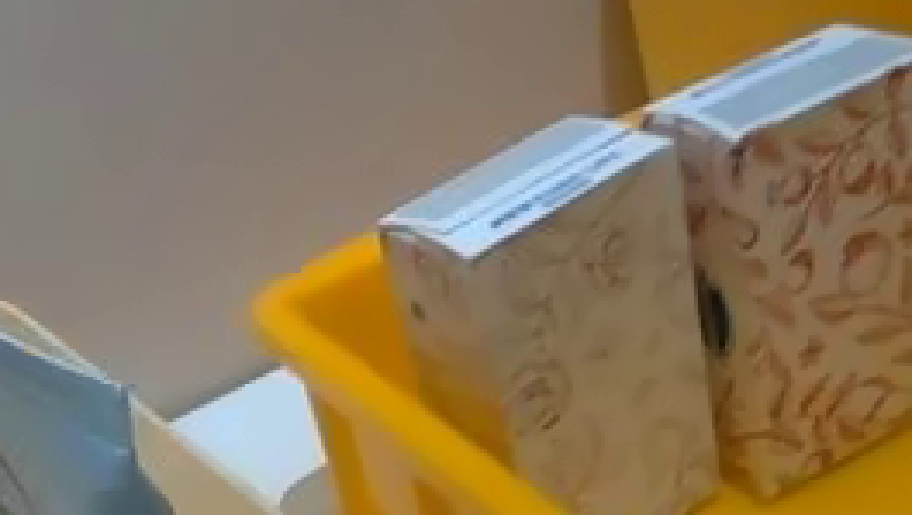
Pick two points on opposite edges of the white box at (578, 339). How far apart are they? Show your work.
True size: about 6.7 cm
Endpoints: (420, 379), (695, 310)
Size in the image = sqrt((695 - 420)^2 + (379 - 310)^2) = 284 px
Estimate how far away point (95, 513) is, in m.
0.154
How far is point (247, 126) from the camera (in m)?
0.429
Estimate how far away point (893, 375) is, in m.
0.343
